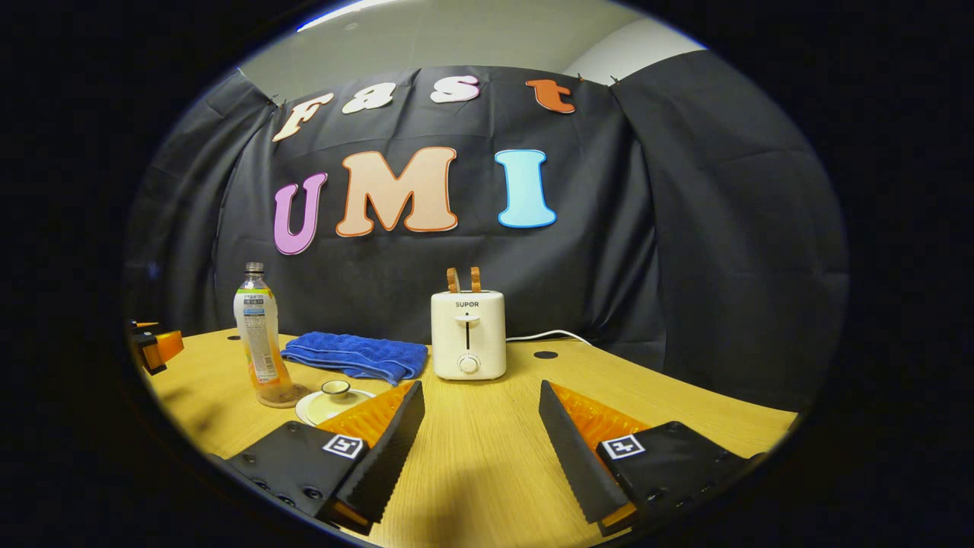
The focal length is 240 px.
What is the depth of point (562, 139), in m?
0.700
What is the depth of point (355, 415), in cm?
9.0
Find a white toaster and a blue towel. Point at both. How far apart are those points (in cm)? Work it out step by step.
White toaster: pixel (465, 313), depth ≈ 39.2 cm
Blue towel: pixel (367, 358), depth ≈ 41.3 cm
Difference across the image ≈ 22.8 cm
Depth difference = 41.3 - 39.2 = 2.1 cm
Total distance = √(difference across the image² + depth difference²) = √(22.8² + 2.1²) = 22.9 cm
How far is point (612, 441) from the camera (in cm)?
6.3
